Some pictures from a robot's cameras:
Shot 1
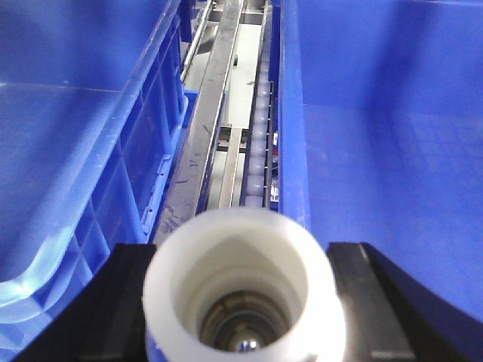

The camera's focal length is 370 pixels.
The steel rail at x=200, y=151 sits 47.1 cm from the camera.
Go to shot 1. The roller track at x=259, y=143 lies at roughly 53.5 cm from the camera.
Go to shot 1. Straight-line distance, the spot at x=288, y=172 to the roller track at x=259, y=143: 30.8 cm.
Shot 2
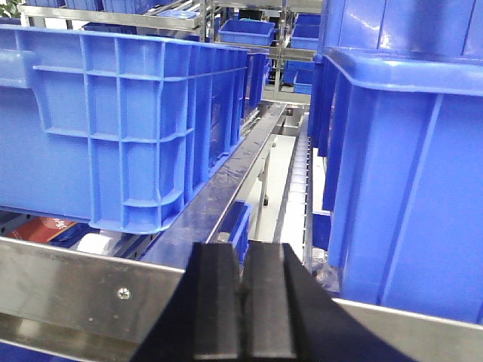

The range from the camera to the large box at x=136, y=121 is 29.4 cm.
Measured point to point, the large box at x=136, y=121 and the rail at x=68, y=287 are 13.1 cm apart.
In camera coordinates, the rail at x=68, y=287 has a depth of 26.2 cm.
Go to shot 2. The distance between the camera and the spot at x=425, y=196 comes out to 23.6 cm.
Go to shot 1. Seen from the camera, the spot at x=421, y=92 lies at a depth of 52.7 cm.
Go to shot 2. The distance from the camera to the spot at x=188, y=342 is 7.1 cm.
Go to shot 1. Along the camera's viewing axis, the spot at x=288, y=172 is 22.9 cm out.
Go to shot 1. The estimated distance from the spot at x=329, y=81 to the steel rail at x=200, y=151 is 21.3 cm.
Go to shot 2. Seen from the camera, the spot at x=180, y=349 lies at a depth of 6.8 cm.
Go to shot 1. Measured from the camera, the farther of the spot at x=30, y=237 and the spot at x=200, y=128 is the spot at x=200, y=128.
